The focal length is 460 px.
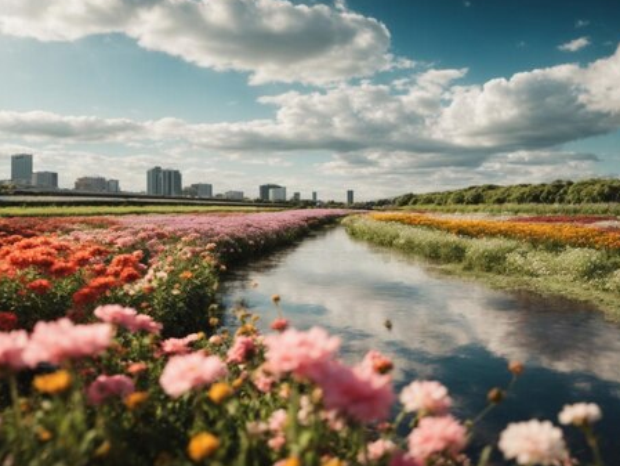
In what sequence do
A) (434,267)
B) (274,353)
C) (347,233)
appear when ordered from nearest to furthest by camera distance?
(274,353), (434,267), (347,233)

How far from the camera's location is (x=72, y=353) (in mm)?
1805

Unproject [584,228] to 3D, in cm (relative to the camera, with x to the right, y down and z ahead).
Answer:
(888, -13, 1506)

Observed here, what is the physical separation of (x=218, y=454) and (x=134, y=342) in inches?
92.4

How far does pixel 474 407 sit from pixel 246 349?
11.0ft

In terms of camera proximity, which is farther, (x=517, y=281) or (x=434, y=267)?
(x=434, y=267)

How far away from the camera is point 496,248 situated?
14.6 meters

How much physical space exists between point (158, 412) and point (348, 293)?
8847 millimetres

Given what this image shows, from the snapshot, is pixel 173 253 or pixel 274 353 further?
pixel 173 253

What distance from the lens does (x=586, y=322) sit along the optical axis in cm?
829

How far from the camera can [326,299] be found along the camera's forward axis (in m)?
10.6

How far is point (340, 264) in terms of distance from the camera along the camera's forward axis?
650 inches

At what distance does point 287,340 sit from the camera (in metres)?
1.85

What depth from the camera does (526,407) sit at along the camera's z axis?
5112 mm

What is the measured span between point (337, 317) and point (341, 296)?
2.06m

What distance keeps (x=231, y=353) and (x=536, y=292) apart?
9.73 m

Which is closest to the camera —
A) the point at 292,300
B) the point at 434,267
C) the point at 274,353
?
the point at 274,353

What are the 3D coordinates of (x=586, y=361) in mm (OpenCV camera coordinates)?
(3825, 1780, 6473)

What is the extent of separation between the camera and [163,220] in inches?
724

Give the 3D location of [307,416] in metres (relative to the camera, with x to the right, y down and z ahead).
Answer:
(-0.02, 1.00, 2.51)

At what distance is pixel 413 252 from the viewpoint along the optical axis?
64.3 feet

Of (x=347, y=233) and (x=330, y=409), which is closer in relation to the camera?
(x=330, y=409)

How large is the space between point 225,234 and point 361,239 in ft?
45.4
